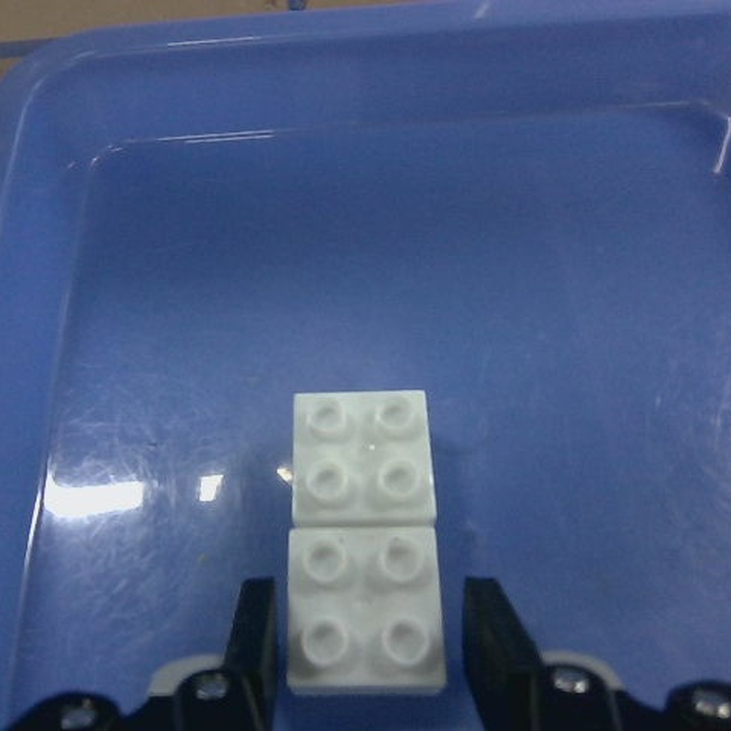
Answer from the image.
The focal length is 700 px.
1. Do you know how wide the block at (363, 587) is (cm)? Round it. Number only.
3
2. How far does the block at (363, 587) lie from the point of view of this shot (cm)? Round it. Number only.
15
